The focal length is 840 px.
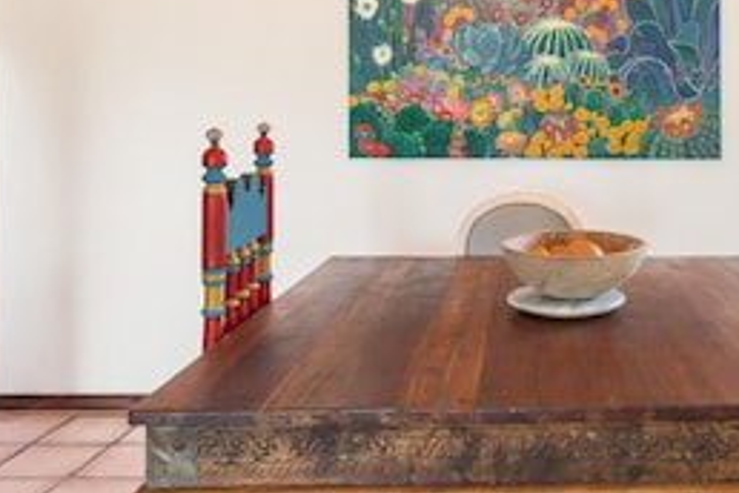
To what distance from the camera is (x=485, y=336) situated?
1.65m

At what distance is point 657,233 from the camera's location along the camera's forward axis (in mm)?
3340

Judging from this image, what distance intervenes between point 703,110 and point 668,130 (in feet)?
0.54

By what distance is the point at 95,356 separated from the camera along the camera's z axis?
389cm

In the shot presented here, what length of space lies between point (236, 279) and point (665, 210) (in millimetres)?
1980

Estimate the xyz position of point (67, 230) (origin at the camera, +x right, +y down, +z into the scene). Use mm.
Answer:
(-1166, -97, 3811)

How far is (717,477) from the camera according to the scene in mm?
1223

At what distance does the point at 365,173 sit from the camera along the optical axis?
3.53 m

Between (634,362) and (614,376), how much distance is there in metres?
0.09

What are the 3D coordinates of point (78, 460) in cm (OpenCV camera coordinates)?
(-95, 71, 341)

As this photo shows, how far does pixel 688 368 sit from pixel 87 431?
281 cm

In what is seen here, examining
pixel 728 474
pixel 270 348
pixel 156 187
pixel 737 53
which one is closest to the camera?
pixel 728 474

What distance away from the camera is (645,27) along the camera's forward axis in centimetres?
319

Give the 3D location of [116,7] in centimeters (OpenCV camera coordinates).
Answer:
(-99, -99, 362)

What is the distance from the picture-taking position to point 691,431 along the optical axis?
48.1 inches

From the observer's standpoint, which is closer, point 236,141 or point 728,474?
point 728,474

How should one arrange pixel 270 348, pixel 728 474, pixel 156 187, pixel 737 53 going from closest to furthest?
pixel 728 474 < pixel 270 348 < pixel 737 53 < pixel 156 187

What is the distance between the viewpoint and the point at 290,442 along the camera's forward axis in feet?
4.38

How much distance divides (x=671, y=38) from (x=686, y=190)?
63 cm

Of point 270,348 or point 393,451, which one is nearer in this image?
point 393,451

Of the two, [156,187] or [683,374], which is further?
[156,187]

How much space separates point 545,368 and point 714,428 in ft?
1.02

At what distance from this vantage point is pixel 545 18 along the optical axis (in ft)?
10.7
